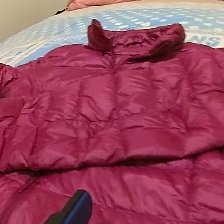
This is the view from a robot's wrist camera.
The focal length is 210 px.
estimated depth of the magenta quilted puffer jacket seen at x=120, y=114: 8.8 inches
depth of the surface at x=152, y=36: 16.5 inches
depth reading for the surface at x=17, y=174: 7.3 inches
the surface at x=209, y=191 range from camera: 5.2 inches
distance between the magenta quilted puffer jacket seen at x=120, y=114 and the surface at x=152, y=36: 10.4 inches
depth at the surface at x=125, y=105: 9.1 inches
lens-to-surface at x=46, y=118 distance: 9.8 inches
